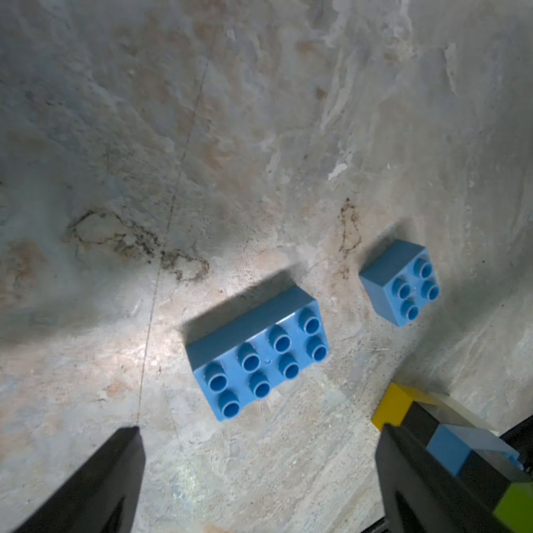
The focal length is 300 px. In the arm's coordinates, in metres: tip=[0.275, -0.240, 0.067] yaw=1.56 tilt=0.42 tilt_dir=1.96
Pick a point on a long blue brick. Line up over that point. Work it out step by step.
Long blue brick: pixel (257, 353)
Going straight down, the gripper lands at: (225, 370)
Offset right in the picture ~ 0.014 m
Offset up in the picture ~ 0.005 m
Picture right, in the arm's axes = (cos(yaw), sin(yaw)) = (cos(1.56), sin(1.56)) = (0.011, 1.000)
Picture up, in the arm's axes = (-sin(yaw), cos(yaw)) = (-1.000, 0.011)
Move = offset right * picture right + offset up * picture up = 0.014 * (0.011, 1.000) + 0.005 * (-1.000, 0.011) = (-0.005, 0.014) m
Goal = tip + move = (0.275, -0.240) + (-0.005, 0.014) = (0.270, -0.226) m
Distance to move = sqrt((-0.005)**2 + 0.014**2) = 0.015 m
Lined up already (within 0.02 m)? 0.015 < 0.02, so yes
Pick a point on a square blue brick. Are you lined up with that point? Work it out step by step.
Square blue brick: pixel (400, 280)
Going straight down, the gripper lands at: (225, 370)
Offset right in the picture ~ 0.094 m
Offset up in the picture ~ 0.025 m
Picture right, in the arm's axes = (cos(yaw), sin(yaw)) = (cos(1.56), sin(1.56)) = (0.011, 1.000)
Picture up, in the arm's axes = (-sin(yaw), cos(yaw)) = (-1.000, 0.011)
Move = offset right * picture right + offset up * picture up = 0.094 * (0.011, 1.000) + 0.025 * (-1.000, 0.011) = (-0.024, 0.094) m
Goal = tip + move = (0.275, -0.240) + (-0.024, 0.094) = (0.251, -0.146) m
Distance to move = sqrt((-0.024)**2 + 0.094**2) = 0.097 m
Lined up (within 0.02 m)? 0.097 >= 0.02, so no
